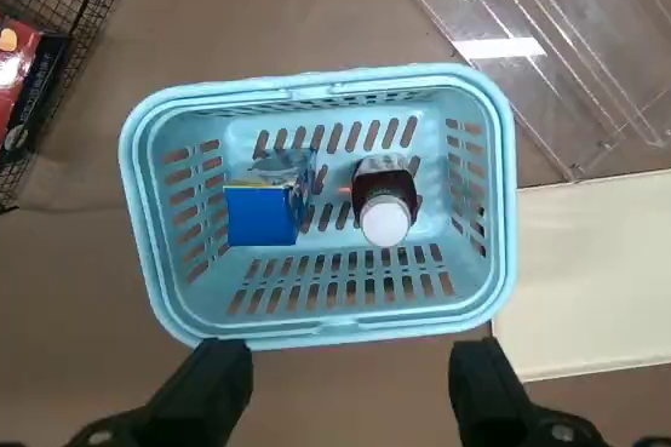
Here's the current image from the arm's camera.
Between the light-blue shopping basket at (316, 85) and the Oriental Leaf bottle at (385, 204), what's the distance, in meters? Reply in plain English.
Measured in 3D, the distance from the light-blue shopping basket at (316, 85) to the Oriental Leaf bottle at (385, 204) is 0.110 m.
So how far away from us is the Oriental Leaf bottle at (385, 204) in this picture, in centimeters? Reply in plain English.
In this image, the depth of the Oriental Leaf bottle at (385, 204) is roughly 36.8 cm.
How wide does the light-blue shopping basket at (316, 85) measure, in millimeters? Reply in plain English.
The width of the light-blue shopping basket at (316, 85) is 321 mm.
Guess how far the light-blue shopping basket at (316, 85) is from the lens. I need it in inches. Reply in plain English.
Seen from the camera, the light-blue shopping basket at (316, 85) lies at a depth of 14.7 in.
